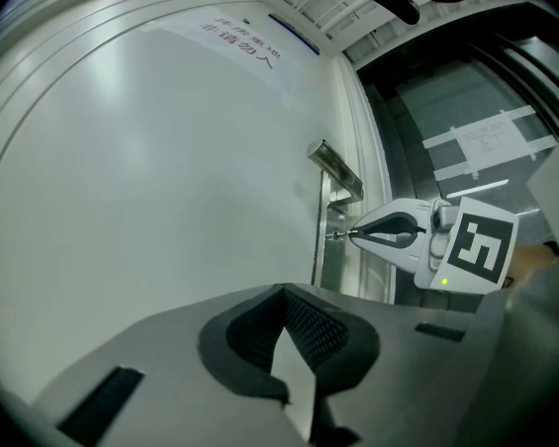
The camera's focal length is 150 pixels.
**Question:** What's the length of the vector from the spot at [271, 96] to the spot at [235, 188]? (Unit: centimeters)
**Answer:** 19.3 cm.

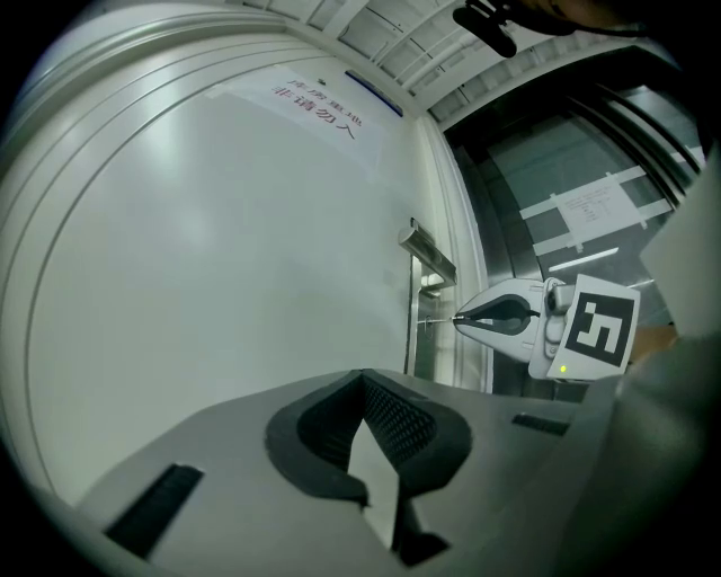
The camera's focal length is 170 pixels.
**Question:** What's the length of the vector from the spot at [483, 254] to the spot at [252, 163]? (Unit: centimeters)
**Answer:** 67.7 cm.

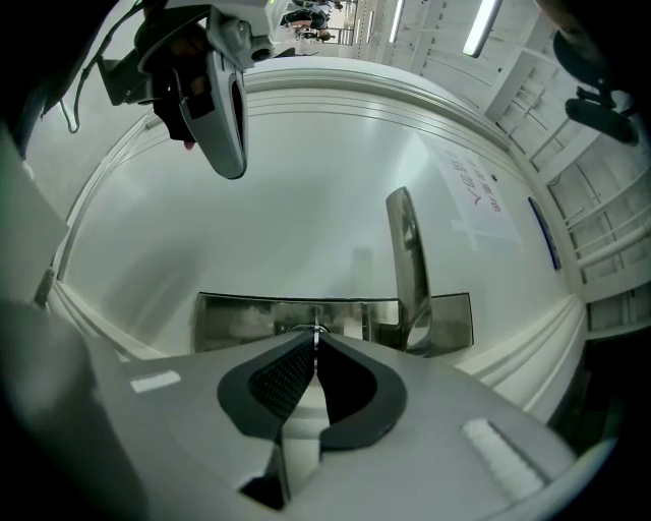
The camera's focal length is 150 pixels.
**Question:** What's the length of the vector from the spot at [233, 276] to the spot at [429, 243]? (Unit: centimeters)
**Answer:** 24.7 cm.

